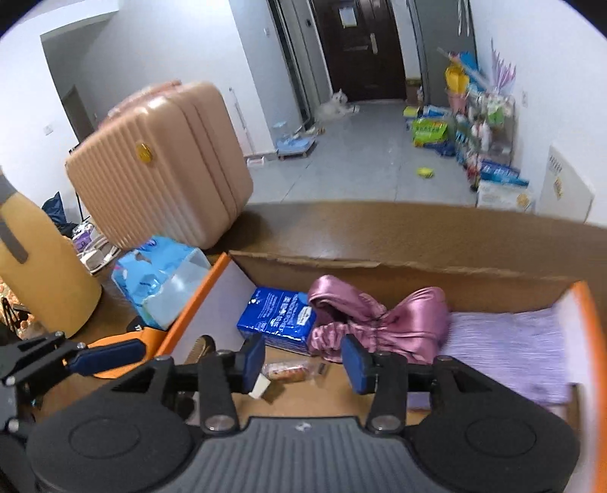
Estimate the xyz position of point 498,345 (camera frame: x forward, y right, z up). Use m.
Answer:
(0.170, 0.145, -0.053)

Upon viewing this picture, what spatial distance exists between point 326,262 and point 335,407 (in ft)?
0.393

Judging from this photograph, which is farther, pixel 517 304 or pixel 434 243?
pixel 434 243

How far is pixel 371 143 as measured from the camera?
2.491 metres

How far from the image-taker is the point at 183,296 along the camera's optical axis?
12.59 inches

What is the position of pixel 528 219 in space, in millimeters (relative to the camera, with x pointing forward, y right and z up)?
(301, 316, 77)

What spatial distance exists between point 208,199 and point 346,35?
14.468ft

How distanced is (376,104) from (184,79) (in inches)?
108.80

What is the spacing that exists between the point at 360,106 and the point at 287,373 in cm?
432.6

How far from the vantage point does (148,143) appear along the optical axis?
0.272 meters

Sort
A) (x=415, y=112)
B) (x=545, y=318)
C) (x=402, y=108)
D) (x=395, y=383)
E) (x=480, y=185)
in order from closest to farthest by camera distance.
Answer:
1. (x=395, y=383)
2. (x=545, y=318)
3. (x=480, y=185)
4. (x=415, y=112)
5. (x=402, y=108)

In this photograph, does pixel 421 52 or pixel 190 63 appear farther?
pixel 190 63

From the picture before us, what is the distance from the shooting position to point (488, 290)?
0.624 feet

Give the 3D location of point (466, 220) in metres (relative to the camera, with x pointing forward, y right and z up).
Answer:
(0.329, 0.215, 0.072)

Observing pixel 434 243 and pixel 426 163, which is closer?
pixel 434 243

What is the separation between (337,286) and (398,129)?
3.075 m

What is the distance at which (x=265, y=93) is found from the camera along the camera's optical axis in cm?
230.1

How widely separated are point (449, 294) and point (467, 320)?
0.026 meters

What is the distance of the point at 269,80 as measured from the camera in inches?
91.54

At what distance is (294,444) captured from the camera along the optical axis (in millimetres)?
47

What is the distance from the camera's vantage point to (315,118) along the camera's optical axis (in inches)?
131.55

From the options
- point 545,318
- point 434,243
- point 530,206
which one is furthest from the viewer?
point 530,206

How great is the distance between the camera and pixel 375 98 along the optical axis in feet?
12.016
